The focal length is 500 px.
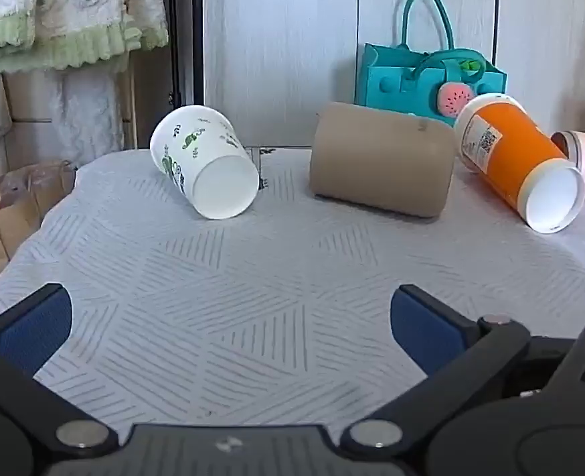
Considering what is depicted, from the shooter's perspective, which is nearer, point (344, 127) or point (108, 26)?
point (344, 127)

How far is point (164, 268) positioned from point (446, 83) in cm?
73.5

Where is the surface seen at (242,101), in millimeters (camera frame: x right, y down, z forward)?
(-103, -288, 1027)

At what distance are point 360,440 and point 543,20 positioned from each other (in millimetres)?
1259

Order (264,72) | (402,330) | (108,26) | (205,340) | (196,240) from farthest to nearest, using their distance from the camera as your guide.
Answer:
(264,72) → (108,26) → (196,240) → (205,340) → (402,330)

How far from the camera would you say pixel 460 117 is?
0.44 m

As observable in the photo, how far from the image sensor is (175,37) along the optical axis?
91.9 centimetres

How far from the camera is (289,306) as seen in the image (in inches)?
10.47

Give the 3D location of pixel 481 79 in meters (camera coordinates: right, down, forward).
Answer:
(0.370, -0.289, 0.875)

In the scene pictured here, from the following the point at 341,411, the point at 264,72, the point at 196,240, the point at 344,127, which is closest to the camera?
the point at 341,411

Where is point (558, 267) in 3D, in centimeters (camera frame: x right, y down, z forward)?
(18.3, 2.5, 30.9)

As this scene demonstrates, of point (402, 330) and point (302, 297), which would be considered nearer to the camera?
point (402, 330)

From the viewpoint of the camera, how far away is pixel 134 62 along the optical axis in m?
1.09

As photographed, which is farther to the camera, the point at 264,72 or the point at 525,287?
the point at 264,72

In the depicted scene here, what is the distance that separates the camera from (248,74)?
3.291 ft

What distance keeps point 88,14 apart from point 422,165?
567mm

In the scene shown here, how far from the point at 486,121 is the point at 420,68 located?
1.457 feet

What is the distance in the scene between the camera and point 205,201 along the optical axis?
0.34m

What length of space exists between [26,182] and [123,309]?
2.808ft

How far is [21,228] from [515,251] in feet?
2.89

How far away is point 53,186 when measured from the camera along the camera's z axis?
957 mm

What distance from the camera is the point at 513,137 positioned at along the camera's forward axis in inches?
14.81

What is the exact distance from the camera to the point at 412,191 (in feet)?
1.15
